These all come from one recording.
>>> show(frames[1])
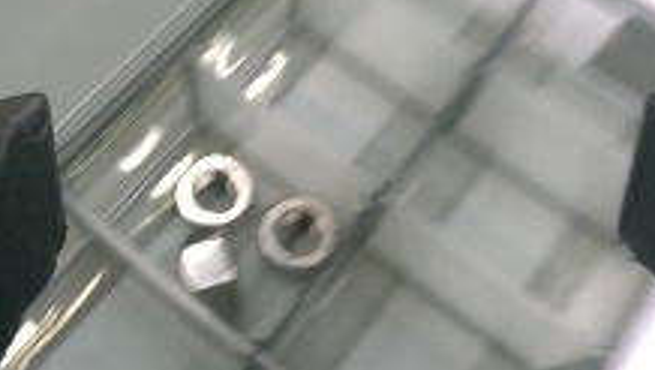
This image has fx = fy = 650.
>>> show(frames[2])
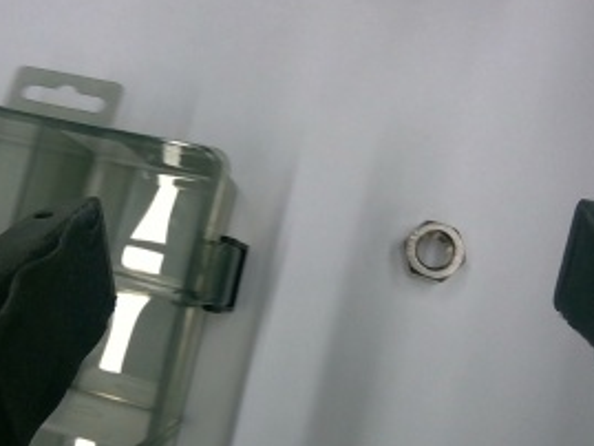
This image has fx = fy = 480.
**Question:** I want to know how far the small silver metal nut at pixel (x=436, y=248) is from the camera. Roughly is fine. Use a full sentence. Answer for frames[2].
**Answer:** The depth of the small silver metal nut at pixel (x=436, y=248) is 185 mm.

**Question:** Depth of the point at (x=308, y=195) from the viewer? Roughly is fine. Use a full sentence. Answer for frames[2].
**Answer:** From where the picture was taken, the point at (x=308, y=195) is about 192 mm away.

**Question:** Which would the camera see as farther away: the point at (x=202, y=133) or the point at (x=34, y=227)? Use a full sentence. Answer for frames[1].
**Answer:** Between the point at (x=202, y=133) and the point at (x=34, y=227), the one lying at greater depth is the point at (x=202, y=133).

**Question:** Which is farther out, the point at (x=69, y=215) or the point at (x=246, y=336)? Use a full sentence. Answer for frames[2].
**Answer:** Between the point at (x=246, y=336) and the point at (x=69, y=215), the one that lies farther from the camera is the point at (x=246, y=336).

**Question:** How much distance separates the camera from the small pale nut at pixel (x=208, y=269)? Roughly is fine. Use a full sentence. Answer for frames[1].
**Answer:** The small pale nut at pixel (x=208, y=269) has a depth from the camera of 176 mm.

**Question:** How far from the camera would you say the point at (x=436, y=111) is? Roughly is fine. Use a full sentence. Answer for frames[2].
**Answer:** Looking through the camera, the point at (x=436, y=111) is about 194 mm away.

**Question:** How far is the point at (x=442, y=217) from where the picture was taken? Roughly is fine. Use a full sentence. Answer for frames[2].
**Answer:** In camera coordinates, the point at (x=442, y=217) has a depth of 187 mm.

